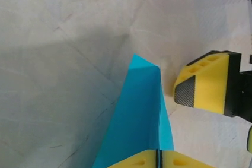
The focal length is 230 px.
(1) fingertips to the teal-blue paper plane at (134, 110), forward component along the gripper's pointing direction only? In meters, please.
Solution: 0.027 meters
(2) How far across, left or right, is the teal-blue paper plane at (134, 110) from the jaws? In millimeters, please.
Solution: 12 millimeters left
